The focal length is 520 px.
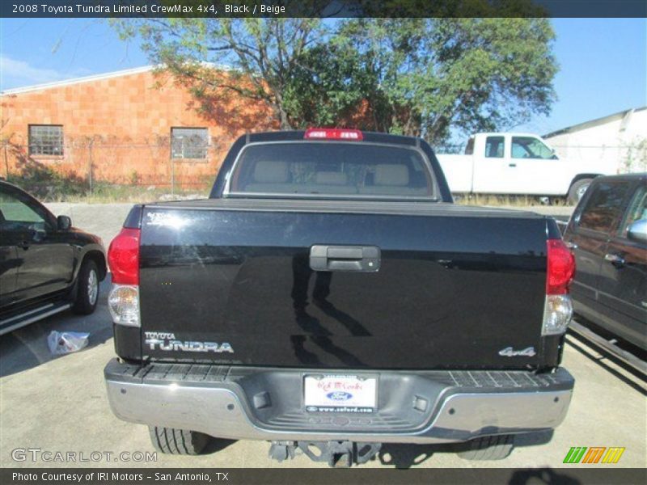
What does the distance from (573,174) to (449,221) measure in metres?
14.5

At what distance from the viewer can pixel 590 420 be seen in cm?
397

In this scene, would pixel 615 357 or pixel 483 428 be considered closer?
pixel 483 428

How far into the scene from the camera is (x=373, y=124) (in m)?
21.6

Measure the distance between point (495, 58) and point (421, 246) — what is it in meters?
19.6

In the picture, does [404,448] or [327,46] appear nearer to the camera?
[404,448]

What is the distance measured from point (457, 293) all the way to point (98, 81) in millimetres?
23684

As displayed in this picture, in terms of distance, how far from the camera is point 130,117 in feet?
73.9

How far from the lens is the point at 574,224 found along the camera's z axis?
5770mm

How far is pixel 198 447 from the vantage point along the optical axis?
3.25m

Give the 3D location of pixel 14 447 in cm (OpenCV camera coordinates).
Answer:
(-208, 138, 346)

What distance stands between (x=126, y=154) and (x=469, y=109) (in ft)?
47.5

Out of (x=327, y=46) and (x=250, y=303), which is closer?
(x=250, y=303)

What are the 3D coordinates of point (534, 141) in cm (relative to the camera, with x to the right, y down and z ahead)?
(626, -299, 1534)

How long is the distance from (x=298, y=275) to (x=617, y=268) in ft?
11.8

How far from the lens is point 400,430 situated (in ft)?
7.80

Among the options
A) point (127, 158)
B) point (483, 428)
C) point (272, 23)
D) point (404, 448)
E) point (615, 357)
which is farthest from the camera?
point (127, 158)

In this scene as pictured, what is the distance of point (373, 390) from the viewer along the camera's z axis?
2.46m

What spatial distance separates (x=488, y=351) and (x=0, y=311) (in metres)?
4.62

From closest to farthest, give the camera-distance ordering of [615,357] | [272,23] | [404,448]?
[404,448], [615,357], [272,23]

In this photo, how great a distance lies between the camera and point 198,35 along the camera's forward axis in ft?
61.6

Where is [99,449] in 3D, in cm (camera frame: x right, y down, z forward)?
(-150, 138, 344)

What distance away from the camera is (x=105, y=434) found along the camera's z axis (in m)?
3.63
